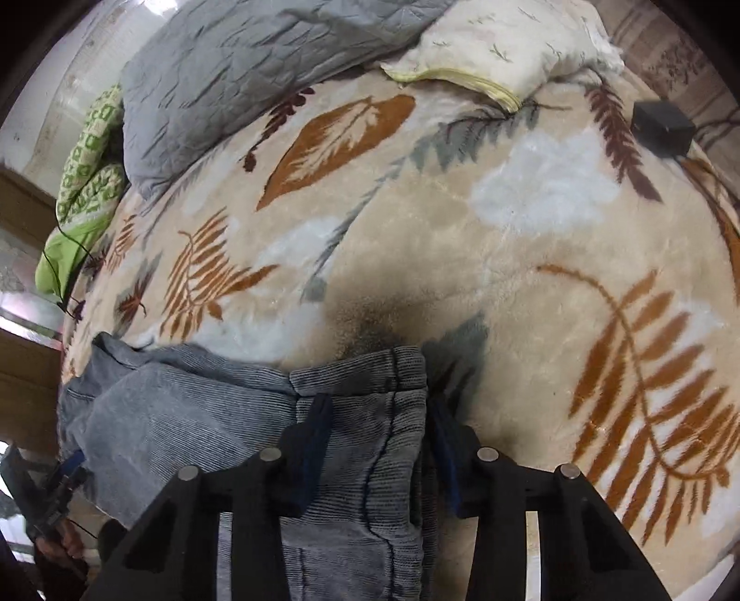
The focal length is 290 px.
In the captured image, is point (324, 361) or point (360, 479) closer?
point (360, 479)

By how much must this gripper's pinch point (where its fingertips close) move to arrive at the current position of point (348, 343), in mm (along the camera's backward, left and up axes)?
(-5, 14, 28)

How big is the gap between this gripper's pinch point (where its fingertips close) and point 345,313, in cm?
4.6

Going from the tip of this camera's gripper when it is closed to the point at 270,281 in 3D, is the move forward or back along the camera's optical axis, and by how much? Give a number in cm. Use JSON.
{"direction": "forward", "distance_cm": 5.2}

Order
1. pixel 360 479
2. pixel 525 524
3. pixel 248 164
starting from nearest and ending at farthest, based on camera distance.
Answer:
pixel 525 524
pixel 360 479
pixel 248 164

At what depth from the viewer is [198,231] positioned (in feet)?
0.820

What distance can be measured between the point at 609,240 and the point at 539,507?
0.128m

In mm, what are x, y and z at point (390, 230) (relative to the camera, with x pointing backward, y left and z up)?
(-144, -8, 50)

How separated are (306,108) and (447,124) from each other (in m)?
0.192

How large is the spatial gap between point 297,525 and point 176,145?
47.3cm

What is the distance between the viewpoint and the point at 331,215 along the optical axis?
0.184m

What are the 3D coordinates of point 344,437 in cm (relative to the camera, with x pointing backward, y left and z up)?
(-10.8, 1.2, -4.5)

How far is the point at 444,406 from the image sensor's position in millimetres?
103

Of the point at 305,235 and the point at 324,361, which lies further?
the point at 305,235

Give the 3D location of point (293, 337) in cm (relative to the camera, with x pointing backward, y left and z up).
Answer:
(-14.8, 4.4, -0.6)

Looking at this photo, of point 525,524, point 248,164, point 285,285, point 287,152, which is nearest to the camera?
point 525,524

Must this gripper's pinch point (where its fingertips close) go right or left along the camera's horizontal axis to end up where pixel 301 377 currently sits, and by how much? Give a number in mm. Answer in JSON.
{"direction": "left", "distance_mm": 36}

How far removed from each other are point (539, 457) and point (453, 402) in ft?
0.155

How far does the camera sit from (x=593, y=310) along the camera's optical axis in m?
0.099

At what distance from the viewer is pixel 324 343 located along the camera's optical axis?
5.37 inches

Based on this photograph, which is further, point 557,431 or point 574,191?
point 574,191

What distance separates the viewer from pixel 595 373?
0.094 metres

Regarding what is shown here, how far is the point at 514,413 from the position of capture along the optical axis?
0.106 meters

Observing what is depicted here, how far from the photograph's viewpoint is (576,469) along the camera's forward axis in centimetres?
6.1

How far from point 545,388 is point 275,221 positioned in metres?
0.212

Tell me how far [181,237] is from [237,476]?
1.011 ft

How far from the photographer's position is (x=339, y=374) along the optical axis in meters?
0.122
